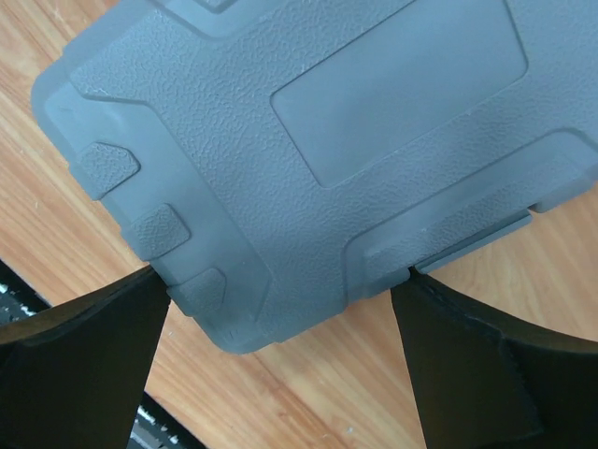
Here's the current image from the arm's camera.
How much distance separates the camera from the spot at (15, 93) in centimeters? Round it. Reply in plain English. Somewhere near 15 centimeters.
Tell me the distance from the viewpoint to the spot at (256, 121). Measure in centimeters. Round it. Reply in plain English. 10 centimeters from the camera.
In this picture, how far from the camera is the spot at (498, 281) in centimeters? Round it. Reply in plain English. It's 17 centimeters away.
